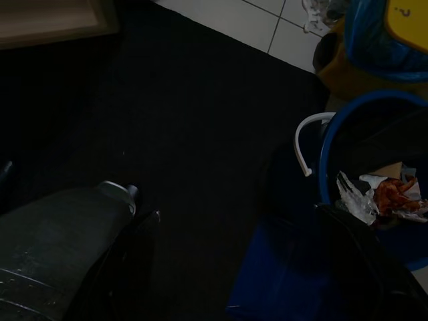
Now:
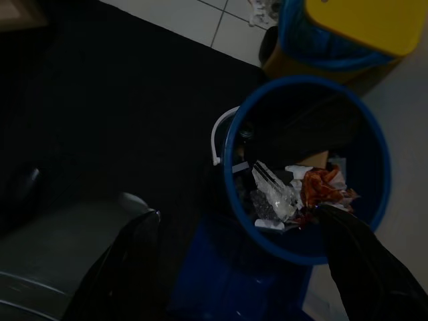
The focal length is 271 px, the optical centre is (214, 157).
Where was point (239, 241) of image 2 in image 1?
[294, 244]
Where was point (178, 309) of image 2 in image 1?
[237, 308]
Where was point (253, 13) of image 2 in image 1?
[307, 20]
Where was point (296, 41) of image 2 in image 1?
[370, 52]
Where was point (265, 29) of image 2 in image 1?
[319, 36]
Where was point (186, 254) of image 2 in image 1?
[245, 255]
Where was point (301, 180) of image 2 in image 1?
[375, 190]
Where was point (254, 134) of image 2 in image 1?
[332, 144]
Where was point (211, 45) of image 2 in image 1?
[268, 51]
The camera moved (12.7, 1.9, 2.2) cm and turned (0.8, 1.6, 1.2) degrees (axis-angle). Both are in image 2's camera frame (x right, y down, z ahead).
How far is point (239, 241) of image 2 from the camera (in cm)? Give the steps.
Match in image 1: (294, 244)
Lens distortion: small
Corrected for the turn = (294, 244) rotated by (-0.8, -1.6, -1.2) degrees = (288, 246)
Parallax in x = 288 - 239 = 49 px
Pixels from centre = 288 - 214 = 74 px
Depth = (focal length * move right - pixels from centre * move ahead) / parallax = (271 * 12.7 - 74 * 2.2) / 49 = (3441.7 - 162.8) / 49 = 3278.9 / 49 = 66.9 cm
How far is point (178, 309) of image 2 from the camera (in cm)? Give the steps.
Match in image 1: (237, 308)
Lens distortion: small
Corrected for the turn = (237, 308) rotated by (-0.8, -1.6, -1.2) degrees = (233, 312)
Parallax in x = 233 - 178 = 55 px
Pixels from centre = 233 - 214 = 19 px
Depth = (focal length * move right - pixels from centre * move ahead) / parallax = (271 * 12.7 - 19 * 2.2) / 55 = (3441.7 - 41.8) / 55 = 3399.9 / 55 = 61.8 cm
